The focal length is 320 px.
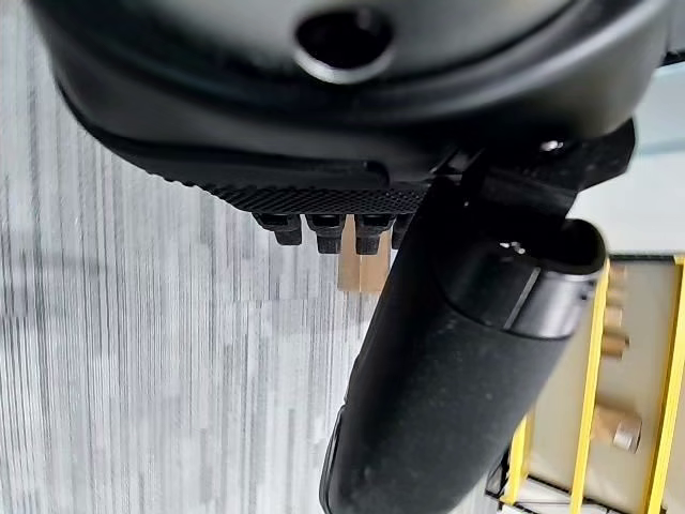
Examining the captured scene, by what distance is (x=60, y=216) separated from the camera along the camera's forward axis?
432 millimetres

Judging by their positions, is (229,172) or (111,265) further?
(111,265)

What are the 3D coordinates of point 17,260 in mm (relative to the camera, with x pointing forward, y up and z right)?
(404, 13, -429)

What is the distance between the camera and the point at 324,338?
0.855 metres

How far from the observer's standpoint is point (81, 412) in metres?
0.465

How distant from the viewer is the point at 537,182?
0.066 meters

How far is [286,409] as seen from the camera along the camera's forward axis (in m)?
0.775

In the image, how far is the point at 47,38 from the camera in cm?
4.4

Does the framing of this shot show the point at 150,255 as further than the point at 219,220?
No

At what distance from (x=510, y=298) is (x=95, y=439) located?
2.087 feet

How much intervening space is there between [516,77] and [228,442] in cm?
77.6

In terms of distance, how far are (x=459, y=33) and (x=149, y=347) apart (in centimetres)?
61.9

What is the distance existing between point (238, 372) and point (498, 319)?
2.222ft

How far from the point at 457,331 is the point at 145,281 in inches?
22.42

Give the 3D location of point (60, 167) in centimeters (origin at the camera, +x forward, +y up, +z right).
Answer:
(42.7, 13.7, -39.4)

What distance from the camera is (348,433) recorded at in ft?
0.327

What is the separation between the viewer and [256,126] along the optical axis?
5.8 centimetres

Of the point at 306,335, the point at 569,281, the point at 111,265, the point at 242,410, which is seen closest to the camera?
the point at 569,281

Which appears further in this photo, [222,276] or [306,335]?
[306,335]

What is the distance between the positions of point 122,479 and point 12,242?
0.389 metres

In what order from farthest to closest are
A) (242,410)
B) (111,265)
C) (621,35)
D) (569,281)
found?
(242,410) → (111,265) → (569,281) → (621,35)

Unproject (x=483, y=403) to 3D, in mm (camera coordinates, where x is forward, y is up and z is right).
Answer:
(86, -35, 33)

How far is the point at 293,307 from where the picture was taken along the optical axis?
0.761m
